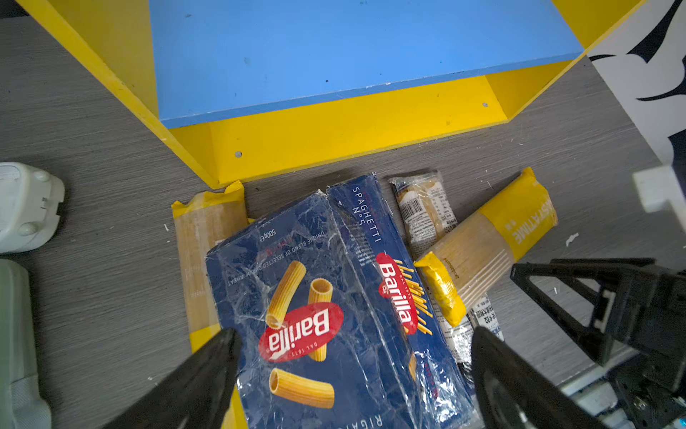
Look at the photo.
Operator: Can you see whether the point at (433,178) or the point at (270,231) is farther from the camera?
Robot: The point at (433,178).
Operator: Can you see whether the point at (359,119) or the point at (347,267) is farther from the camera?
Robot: The point at (359,119).
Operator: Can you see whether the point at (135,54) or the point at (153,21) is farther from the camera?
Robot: The point at (153,21).
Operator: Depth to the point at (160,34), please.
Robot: Approx. 8.9 inches.
